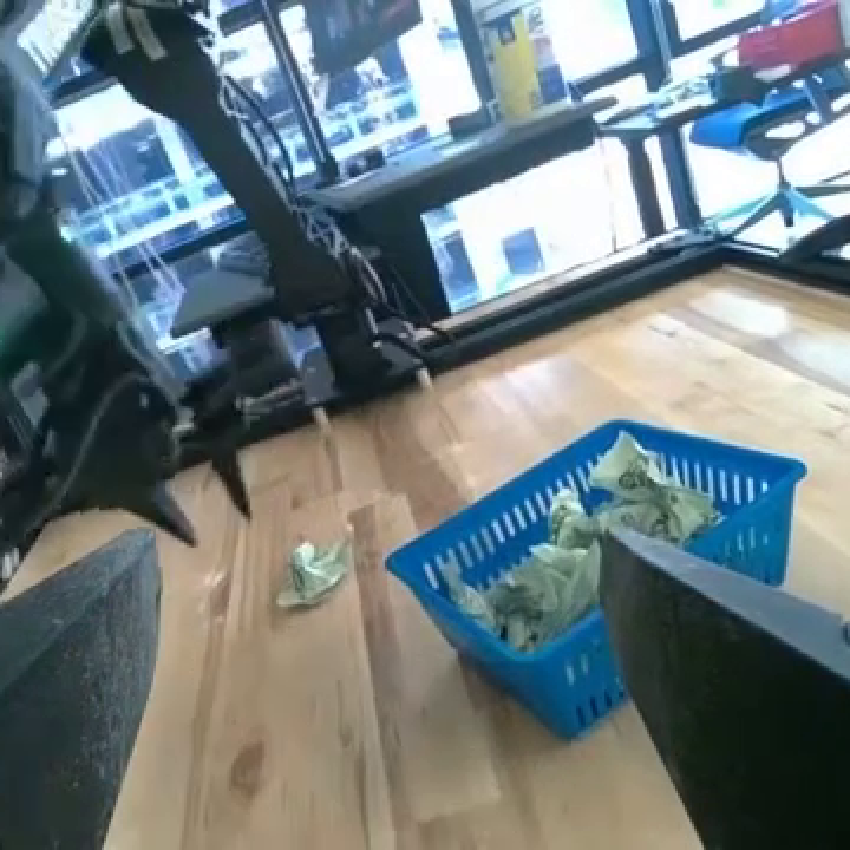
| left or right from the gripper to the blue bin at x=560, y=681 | right |
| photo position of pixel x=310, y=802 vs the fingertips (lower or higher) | lower |
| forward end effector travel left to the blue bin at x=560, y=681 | 14.4 cm |
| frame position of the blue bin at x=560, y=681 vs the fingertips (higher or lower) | lower |
